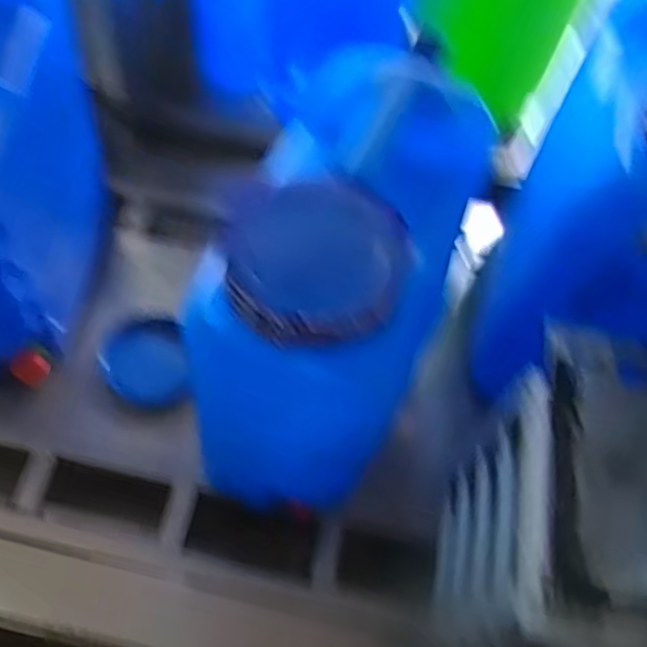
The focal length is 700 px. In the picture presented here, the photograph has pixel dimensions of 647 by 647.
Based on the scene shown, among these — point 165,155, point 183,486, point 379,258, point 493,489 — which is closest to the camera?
point 379,258

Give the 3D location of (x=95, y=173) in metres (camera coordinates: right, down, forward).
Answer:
(-0.289, -0.188, 0.872)

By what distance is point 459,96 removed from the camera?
0.59m

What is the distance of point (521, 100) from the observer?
36.72 inches

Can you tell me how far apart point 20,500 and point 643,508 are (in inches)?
24.89

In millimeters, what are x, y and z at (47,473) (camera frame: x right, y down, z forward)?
(-321, 174, 773)

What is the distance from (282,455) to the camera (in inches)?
25.61

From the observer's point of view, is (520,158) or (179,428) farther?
(520,158)

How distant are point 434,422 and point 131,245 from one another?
1.618 ft

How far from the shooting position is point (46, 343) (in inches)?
30.71

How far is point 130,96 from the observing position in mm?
995

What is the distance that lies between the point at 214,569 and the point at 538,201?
1.839ft

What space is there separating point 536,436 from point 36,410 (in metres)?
0.57

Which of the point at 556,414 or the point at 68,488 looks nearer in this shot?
the point at 556,414

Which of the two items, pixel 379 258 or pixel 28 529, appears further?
pixel 28 529

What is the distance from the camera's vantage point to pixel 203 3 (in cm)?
96.6

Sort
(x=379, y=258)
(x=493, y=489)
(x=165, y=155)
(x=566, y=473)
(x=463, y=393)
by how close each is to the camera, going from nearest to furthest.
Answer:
(x=379, y=258) < (x=566, y=473) < (x=493, y=489) < (x=463, y=393) < (x=165, y=155)

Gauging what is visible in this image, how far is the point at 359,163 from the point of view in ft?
1.72

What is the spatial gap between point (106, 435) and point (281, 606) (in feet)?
0.98

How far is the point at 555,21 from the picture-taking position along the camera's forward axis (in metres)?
0.88

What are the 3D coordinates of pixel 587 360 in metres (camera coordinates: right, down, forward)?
(0.221, 0.033, 0.611)

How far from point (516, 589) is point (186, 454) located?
0.39 metres

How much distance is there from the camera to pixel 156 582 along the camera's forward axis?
2.762 ft
